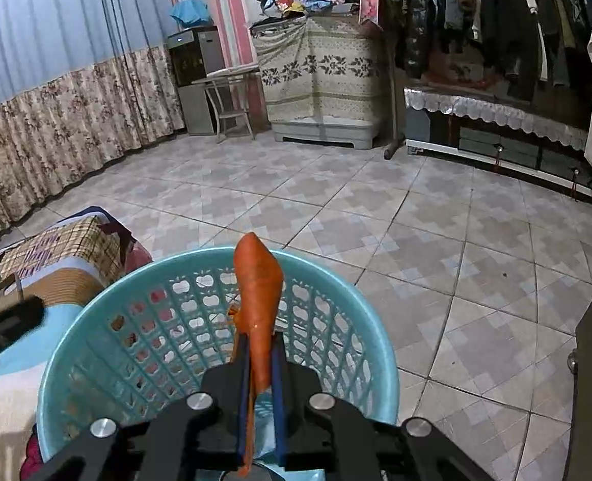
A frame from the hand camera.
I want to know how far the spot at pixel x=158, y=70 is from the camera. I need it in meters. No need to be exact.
2.4 m
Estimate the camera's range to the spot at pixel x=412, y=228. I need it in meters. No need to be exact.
1.2 m
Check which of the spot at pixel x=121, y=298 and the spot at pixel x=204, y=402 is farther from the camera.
The spot at pixel x=121, y=298
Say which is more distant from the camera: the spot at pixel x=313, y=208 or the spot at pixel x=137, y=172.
The spot at pixel x=137, y=172
